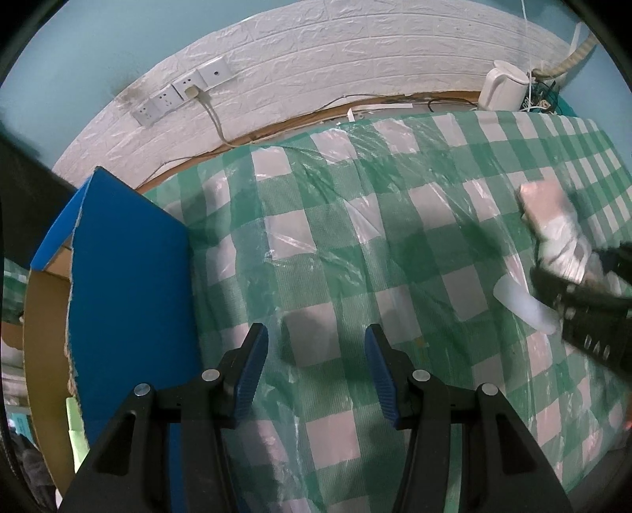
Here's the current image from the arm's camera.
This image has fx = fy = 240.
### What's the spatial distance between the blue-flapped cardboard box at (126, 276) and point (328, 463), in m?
Approximately 0.167m.

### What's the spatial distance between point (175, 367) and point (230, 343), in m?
Approximately 0.043m.

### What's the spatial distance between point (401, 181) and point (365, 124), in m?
Approximately 0.060m.

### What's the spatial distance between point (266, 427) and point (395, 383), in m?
Approximately 0.103m.

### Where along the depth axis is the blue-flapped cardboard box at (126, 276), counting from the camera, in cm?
Somewhere near 11.5cm.

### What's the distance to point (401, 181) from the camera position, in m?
0.167m.

